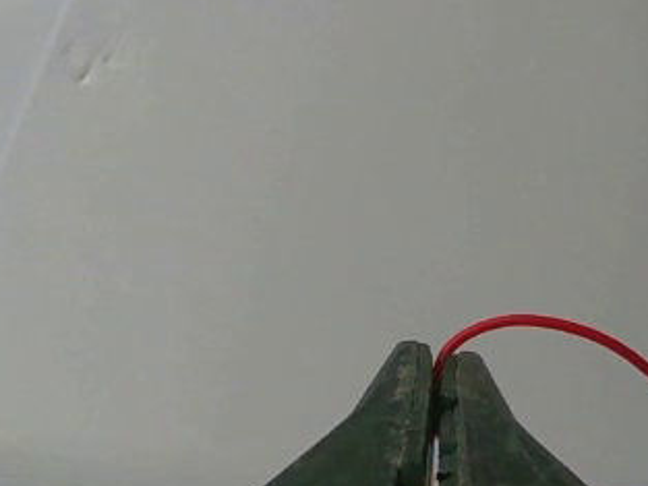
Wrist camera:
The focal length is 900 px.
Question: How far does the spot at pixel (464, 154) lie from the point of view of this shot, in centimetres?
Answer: 56

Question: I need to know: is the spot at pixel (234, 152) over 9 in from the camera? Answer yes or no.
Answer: Yes.

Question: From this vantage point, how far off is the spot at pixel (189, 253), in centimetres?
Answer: 58

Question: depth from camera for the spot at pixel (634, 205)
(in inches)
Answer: 23

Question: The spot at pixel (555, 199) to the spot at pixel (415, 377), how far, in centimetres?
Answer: 47

